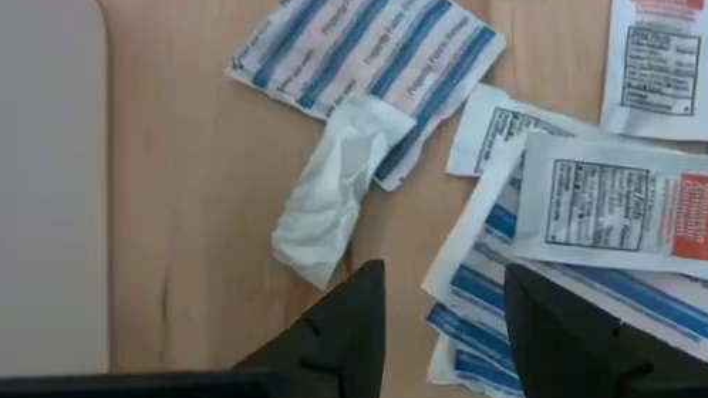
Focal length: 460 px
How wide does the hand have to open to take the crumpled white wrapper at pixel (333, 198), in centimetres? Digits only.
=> 1.9
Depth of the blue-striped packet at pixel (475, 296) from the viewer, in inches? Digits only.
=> 5.0
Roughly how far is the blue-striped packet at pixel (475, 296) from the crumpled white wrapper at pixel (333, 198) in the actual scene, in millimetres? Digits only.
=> 49
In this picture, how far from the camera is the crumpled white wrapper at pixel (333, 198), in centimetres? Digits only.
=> 13.4
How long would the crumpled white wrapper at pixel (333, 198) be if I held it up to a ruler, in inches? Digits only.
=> 2.2
